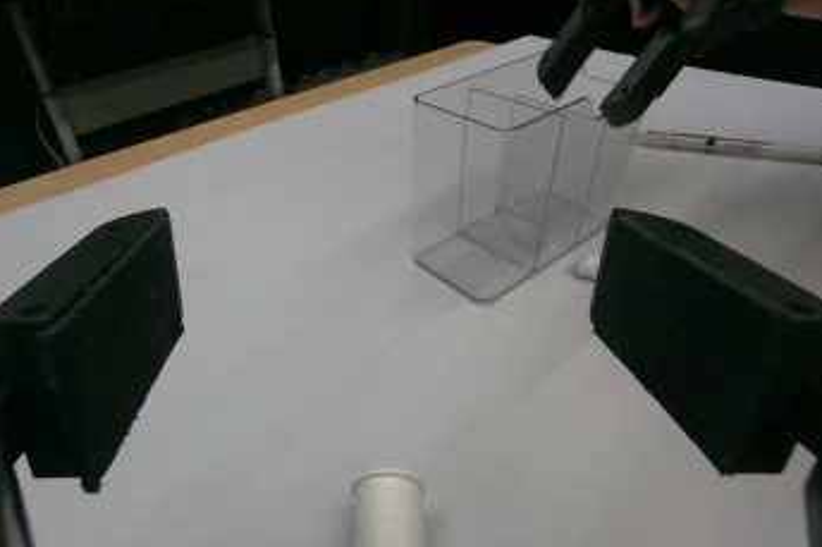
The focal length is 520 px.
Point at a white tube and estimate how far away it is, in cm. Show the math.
Pixel: (388, 490)
Edge pixels: (354, 507), (421, 507)
Size in the image = 421 - 354 = 67 px
Physical size ~ 2.3 cm
Distance = focal length * physical size / size in the image = 520 * 2.3 / 67 = 17.9 cm
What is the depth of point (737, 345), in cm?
7.2
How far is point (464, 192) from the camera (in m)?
0.257
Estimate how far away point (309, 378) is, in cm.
25.3
